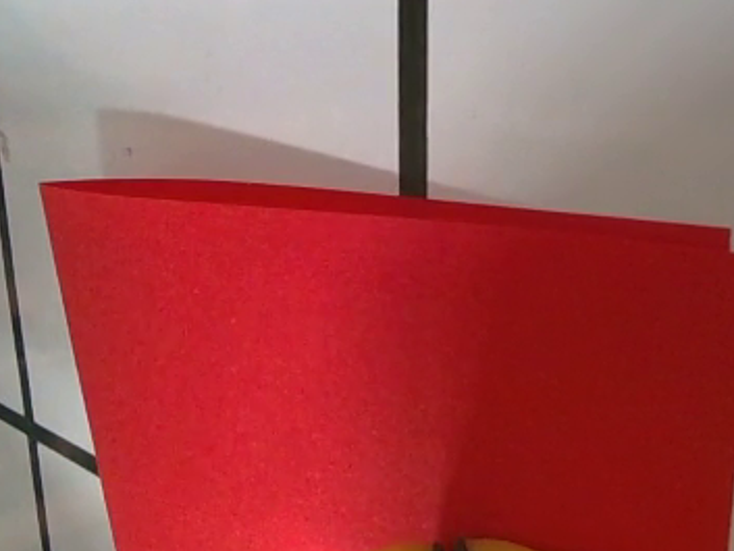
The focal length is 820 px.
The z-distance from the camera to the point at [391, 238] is 8.3 cm.
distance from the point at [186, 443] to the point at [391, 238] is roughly 5.0 cm
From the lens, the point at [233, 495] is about 11.1 cm away.
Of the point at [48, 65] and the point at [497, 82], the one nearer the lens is the point at [497, 82].
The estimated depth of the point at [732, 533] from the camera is 7.0 cm.
